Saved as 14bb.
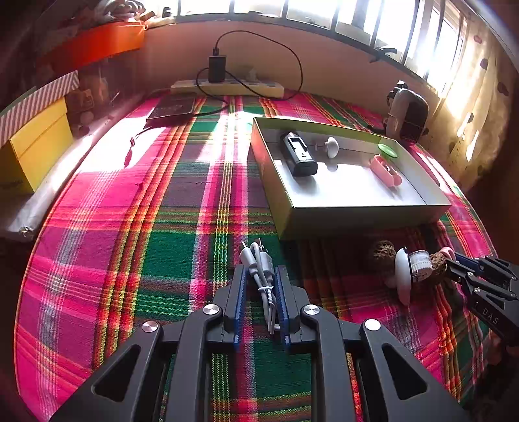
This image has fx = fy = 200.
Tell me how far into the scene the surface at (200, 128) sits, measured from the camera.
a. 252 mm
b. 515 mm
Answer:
a. 252 mm
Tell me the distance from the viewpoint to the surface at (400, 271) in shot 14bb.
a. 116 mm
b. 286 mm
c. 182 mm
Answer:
a. 116 mm
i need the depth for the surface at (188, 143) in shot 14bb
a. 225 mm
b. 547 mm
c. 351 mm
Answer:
a. 225 mm
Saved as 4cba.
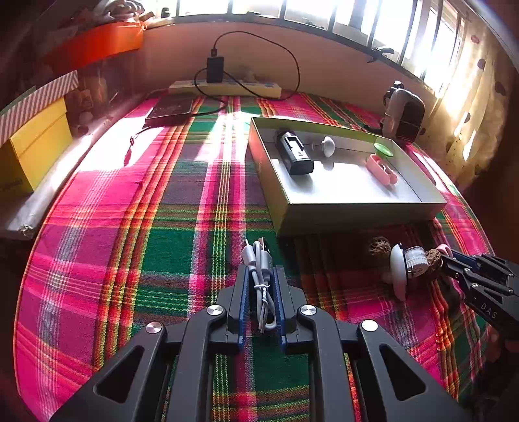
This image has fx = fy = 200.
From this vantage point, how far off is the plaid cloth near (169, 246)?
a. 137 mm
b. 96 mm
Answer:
a. 137 mm
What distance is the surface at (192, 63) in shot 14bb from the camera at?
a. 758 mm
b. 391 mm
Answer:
b. 391 mm
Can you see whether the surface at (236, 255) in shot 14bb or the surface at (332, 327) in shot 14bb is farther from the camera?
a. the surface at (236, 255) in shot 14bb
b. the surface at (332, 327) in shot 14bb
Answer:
a. the surface at (236, 255) in shot 14bb
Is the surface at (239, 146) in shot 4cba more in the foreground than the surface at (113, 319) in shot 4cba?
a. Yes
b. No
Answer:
b. No
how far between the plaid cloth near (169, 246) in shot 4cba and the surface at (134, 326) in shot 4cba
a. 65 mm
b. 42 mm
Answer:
a. 65 mm
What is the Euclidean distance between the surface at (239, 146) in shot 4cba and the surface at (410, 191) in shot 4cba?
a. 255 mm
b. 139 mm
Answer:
a. 255 mm
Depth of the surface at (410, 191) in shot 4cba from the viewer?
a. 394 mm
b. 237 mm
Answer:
b. 237 mm
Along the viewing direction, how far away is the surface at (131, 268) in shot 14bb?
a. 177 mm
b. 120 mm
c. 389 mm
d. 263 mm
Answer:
b. 120 mm
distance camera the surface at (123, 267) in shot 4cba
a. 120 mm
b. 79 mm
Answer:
a. 120 mm
